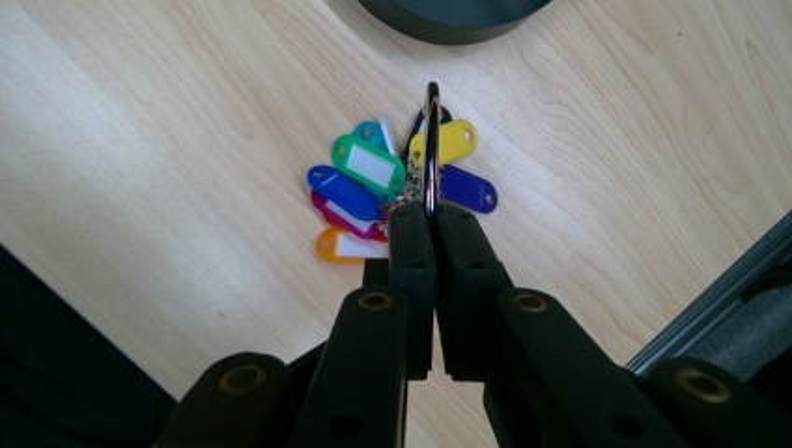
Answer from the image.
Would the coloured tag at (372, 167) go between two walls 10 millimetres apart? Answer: No
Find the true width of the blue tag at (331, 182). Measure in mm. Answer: 16 millimetres
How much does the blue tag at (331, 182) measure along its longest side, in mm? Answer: 47 millimetres
